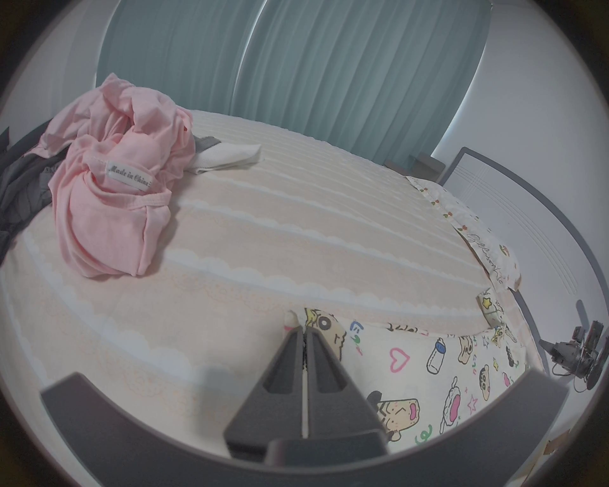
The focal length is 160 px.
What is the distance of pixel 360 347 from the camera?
3.80 inches

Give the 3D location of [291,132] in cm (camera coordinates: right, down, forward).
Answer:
(-6.2, -61.2, 79.6)

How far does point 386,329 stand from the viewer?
114 mm

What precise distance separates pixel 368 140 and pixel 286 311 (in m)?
1.404

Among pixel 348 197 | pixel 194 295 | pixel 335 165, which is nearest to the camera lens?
pixel 194 295

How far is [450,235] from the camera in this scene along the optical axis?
0.434 metres

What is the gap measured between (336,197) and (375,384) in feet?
0.935

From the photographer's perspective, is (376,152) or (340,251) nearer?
(340,251)

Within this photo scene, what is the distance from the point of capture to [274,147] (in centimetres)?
44.2

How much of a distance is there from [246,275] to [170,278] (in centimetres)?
6.1

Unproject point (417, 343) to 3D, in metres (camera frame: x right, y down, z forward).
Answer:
(0.102, 0.089, 0.114)

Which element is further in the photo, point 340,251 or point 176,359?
point 340,251

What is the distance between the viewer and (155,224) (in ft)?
0.343

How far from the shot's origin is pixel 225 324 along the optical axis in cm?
9.7

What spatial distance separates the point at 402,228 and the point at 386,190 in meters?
0.242

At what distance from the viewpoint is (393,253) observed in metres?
0.226

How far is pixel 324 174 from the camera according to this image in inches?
15.01

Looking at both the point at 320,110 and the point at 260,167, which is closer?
the point at 260,167

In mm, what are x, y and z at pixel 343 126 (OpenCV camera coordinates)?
(288, -851, 1025)

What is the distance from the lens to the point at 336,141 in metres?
1.107

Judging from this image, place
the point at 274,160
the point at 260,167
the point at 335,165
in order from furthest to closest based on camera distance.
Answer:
1. the point at 335,165
2. the point at 274,160
3. the point at 260,167

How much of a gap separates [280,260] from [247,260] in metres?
0.030
